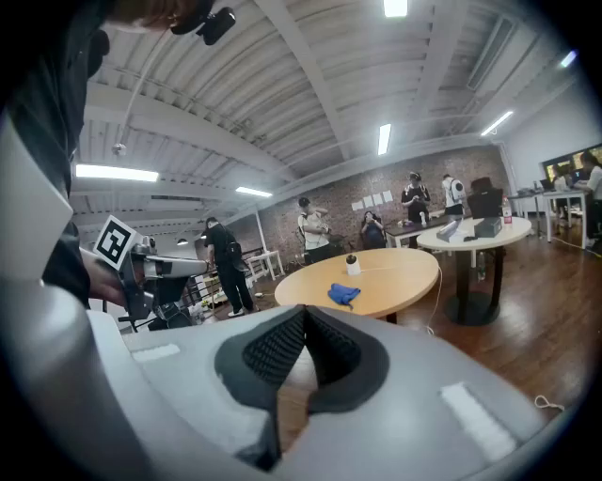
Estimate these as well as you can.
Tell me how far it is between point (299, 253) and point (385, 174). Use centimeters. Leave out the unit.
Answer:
320.0
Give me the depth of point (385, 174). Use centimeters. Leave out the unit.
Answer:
309.9
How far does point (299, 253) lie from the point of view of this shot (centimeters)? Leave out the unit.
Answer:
424.1
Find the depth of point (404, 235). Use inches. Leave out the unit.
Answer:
57.8
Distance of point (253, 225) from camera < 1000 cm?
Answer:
yes
